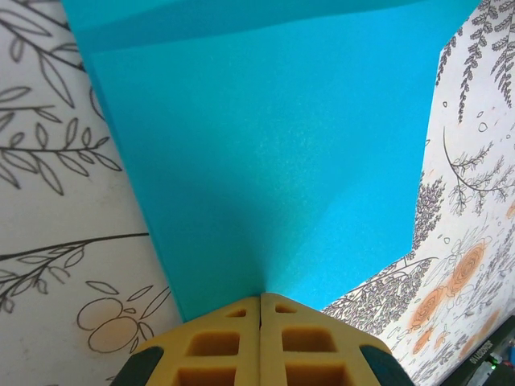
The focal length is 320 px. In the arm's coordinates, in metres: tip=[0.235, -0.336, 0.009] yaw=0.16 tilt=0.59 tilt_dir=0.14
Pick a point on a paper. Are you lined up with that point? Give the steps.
Paper: pixel (273, 145)
Where the gripper would land: (257, 308)
Gap right in the image: about 0.005 m
Gap up in the image: about 0.050 m
Image right, in the arm's axes = (cos(yaw), sin(yaw)) = (cos(0.16), sin(0.16)) = (0.987, 0.159)
Image up, in the arm's axes = (-sin(yaw), cos(yaw)) = (-0.159, 0.987)
Move = gap right * image right + gap up * image up = 0.005 * (0.987, 0.159) + 0.050 * (-0.159, 0.987) = (-0.003, 0.050) m
Goal = tip + move = (0.235, -0.336) + (-0.003, 0.050) = (0.232, -0.286) m
Length of the move = sqrt((-0.003)^2 + 0.050^2) = 0.050 m
Lined up (within 0.02 m)? 0.050 >= 0.02, so no
